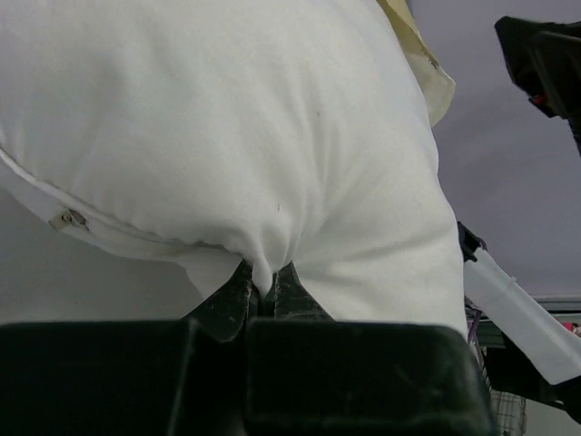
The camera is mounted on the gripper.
**Question:** The pillow near (x=227, y=136) is how far from the camera (centimetres)?
**Answer:** around 14.3 centimeters

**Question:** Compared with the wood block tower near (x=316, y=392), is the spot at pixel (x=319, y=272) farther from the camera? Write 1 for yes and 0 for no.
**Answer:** The camera can't see the wood block tower from here.

